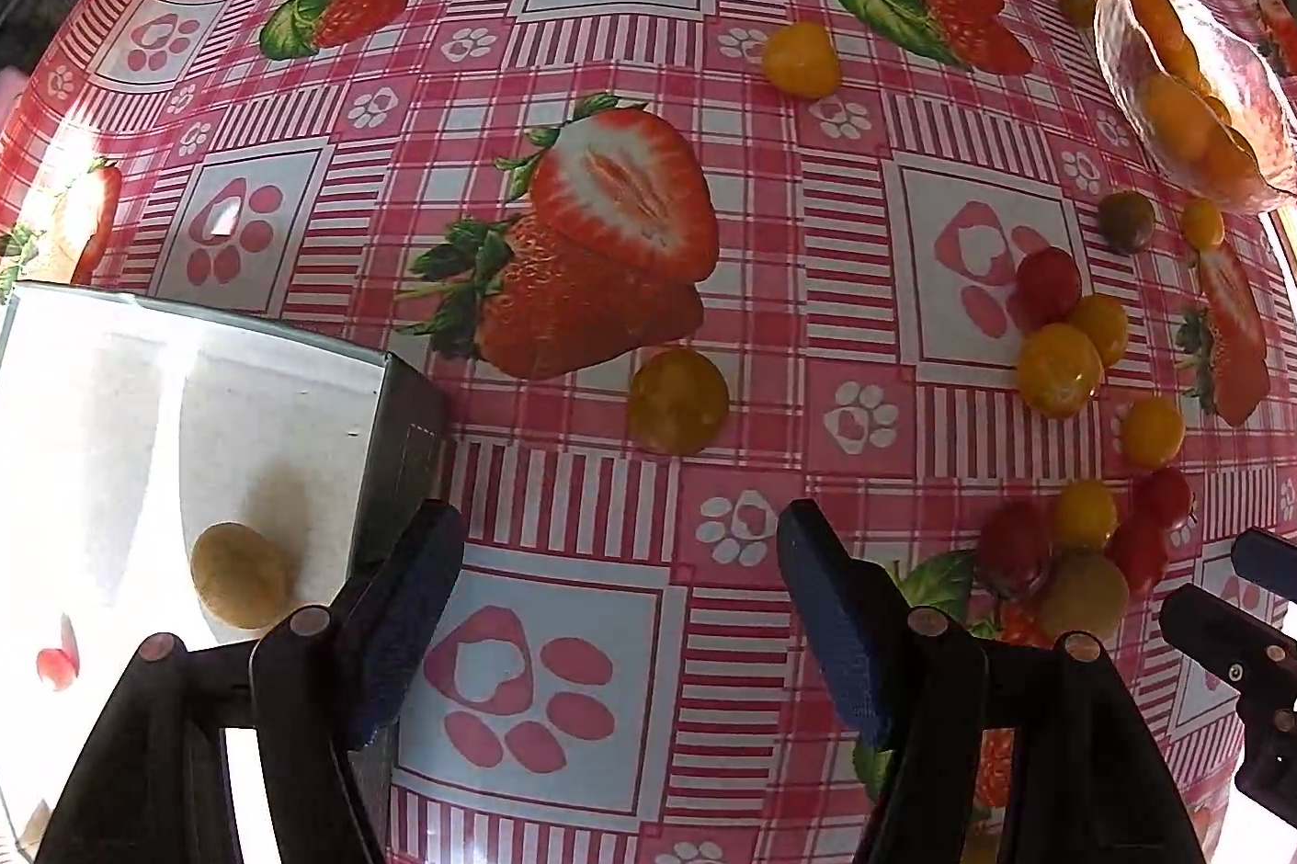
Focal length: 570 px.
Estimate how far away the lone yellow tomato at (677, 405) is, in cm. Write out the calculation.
Physical size ≈ 2.4 cm
Endpoints: (670, 455), (687, 348)
Size in pixels = √((687 − 670)² + (455 − 348)²) = 108 px
Distance from the camera = focal length × physical size ÷ size in pixels = 570 × 2.4 ÷ 108 = 12.7 cm
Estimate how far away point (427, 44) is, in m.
0.178
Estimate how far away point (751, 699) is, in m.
0.115
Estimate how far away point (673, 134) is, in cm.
15.7
